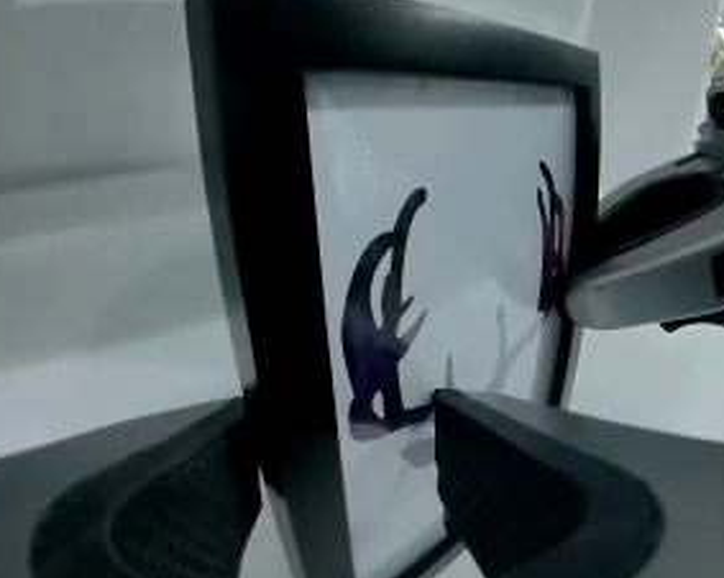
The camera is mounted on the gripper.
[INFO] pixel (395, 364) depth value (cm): 10
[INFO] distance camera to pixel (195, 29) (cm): 5
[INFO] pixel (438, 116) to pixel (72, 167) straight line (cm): 33
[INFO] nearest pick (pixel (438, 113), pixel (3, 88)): pixel (438, 113)
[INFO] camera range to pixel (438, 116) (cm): 8
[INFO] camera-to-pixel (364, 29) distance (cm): 6
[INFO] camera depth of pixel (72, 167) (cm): 27
